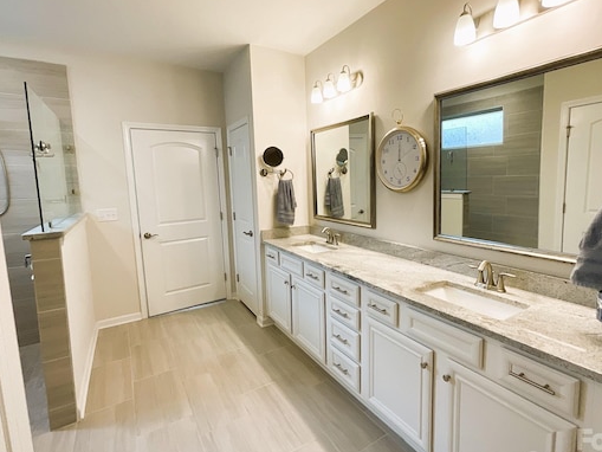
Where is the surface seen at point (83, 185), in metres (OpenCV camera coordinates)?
(-2.03, -0.39, 3.09)

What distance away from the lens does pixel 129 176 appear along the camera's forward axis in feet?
10.6

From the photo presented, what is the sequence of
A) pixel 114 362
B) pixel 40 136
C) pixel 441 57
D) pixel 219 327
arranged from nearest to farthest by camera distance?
pixel 441 57
pixel 40 136
pixel 114 362
pixel 219 327

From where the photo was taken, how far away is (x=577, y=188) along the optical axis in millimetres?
1269

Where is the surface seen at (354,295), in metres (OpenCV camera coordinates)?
(0.32, 0.40, 1.84)

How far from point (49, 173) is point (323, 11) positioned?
2.28 meters

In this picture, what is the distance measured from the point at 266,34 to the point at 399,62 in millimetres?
1198

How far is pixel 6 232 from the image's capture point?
2.86 metres

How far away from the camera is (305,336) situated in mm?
2448

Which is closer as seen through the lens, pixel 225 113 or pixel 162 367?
pixel 162 367

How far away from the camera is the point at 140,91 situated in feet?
10.5

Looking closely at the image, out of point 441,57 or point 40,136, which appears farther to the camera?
point 40,136

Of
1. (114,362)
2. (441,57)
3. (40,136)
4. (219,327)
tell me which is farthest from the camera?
(219,327)

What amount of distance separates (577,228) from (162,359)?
291 centimetres

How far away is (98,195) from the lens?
316cm

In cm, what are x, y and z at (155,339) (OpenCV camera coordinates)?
(-132, 103, 303)

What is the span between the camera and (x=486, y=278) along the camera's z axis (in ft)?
5.03

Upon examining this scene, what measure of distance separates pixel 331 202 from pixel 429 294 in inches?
55.0

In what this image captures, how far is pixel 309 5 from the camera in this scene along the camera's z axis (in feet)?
7.01

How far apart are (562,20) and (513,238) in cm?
98

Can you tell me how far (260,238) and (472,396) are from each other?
2118mm

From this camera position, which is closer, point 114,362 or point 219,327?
point 114,362

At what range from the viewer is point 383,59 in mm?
2133
